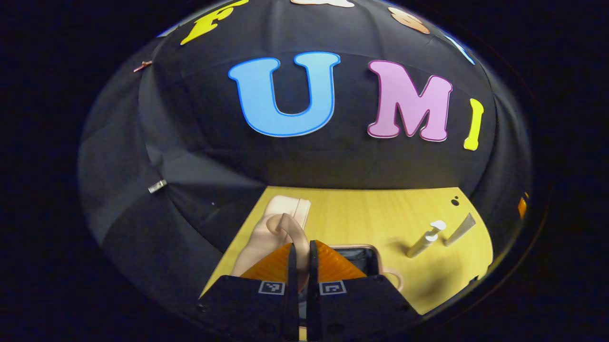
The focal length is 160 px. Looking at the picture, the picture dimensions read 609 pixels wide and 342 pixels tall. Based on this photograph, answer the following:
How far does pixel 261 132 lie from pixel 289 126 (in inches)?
3.91

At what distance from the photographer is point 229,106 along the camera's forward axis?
42.6 cm

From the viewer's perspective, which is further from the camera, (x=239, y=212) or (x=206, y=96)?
(x=239, y=212)

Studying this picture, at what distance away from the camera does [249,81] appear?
36.1 centimetres

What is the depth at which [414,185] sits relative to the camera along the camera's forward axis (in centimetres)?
57.9

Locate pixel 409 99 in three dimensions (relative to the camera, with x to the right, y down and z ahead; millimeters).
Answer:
(333, -276, 362)

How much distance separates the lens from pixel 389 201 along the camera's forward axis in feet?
1.95

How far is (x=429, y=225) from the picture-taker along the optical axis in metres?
0.43

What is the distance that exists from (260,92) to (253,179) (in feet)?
1.48

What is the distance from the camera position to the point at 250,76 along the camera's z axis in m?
0.35

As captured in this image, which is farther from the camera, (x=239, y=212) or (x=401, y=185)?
(x=239, y=212)

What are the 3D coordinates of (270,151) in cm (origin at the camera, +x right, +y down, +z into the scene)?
(-14.1, -9.7, 55.7)

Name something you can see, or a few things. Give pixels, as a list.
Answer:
- suitcase handle (291, 231)

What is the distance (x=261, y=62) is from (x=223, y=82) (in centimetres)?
15.0

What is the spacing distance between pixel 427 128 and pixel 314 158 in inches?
17.98

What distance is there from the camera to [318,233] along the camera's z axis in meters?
0.50

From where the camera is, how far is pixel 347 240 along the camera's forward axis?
1.511ft

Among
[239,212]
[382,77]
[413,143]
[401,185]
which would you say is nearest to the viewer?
[382,77]
